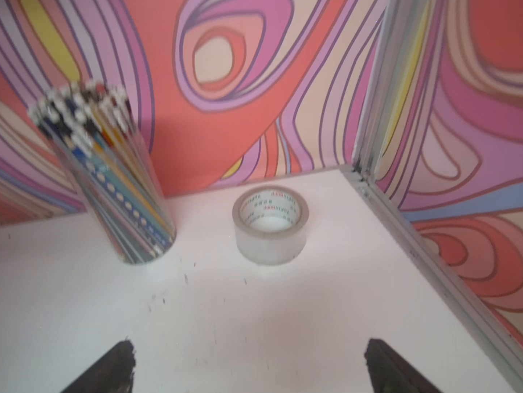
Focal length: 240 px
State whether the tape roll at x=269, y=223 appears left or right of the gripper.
Right.

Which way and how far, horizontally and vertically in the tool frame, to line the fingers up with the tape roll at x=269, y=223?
Right by 2.4 cm / down by 8.5 cm.

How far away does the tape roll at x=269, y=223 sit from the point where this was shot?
36.2 cm.

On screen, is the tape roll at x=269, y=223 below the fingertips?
No.

